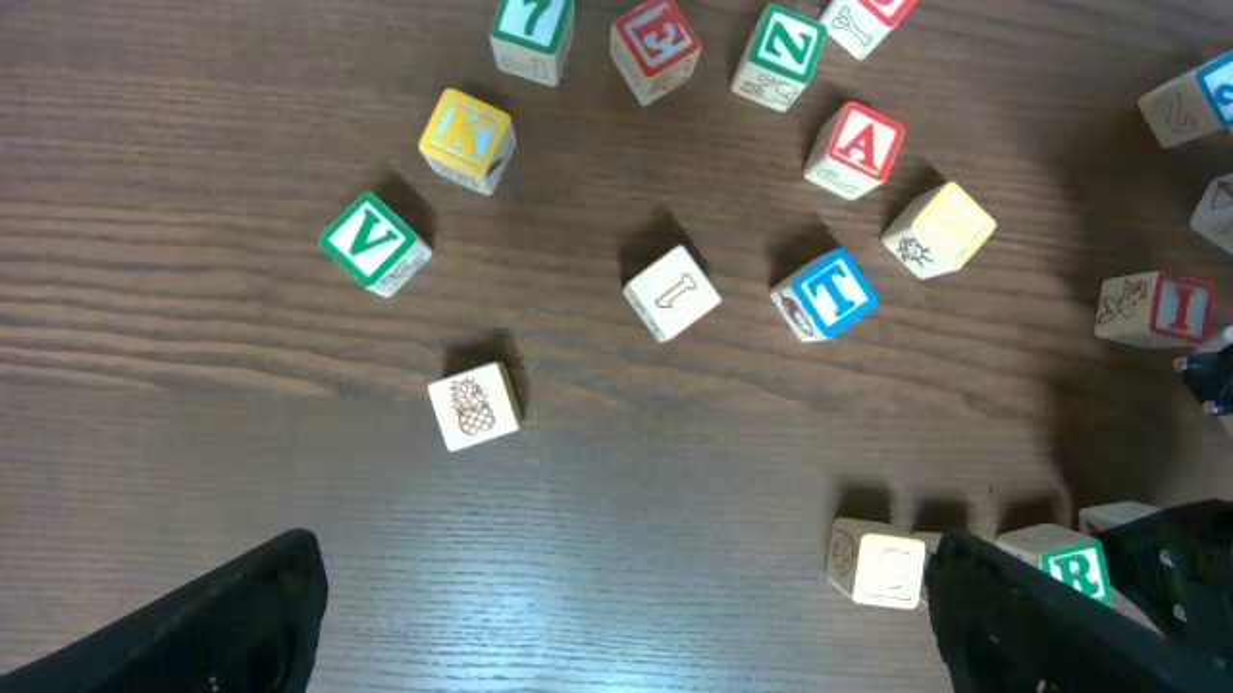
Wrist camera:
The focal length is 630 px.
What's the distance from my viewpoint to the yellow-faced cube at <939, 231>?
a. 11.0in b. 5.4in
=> a. 11.0in
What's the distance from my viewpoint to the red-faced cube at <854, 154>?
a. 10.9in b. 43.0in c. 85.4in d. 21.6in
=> a. 10.9in
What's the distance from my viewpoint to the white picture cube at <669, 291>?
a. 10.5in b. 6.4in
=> a. 10.5in
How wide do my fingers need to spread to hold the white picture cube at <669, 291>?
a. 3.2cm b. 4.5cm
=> a. 3.2cm
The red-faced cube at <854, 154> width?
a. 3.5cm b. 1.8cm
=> a. 3.5cm
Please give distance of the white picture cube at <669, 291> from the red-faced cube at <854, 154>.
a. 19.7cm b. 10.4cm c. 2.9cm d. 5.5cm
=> b. 10.4cm
